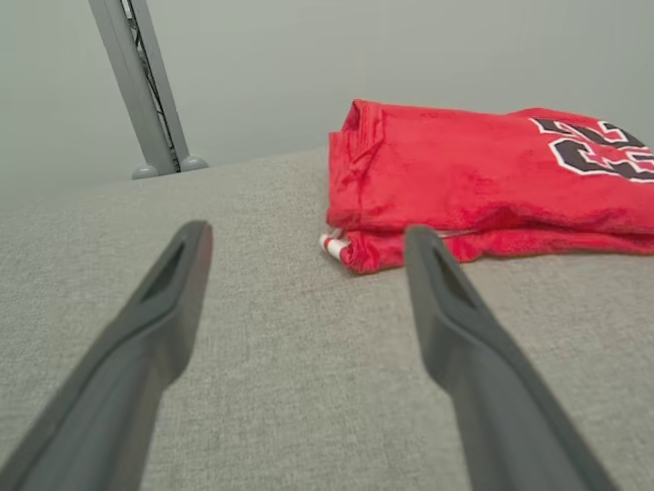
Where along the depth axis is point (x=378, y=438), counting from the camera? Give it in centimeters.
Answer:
19.4
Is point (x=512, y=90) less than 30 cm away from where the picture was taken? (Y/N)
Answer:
N
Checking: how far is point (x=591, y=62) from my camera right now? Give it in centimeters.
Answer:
66.0
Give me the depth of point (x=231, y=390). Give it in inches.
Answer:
8.5
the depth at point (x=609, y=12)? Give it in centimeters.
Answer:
62.2
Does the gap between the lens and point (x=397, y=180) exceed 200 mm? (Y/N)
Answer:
Y
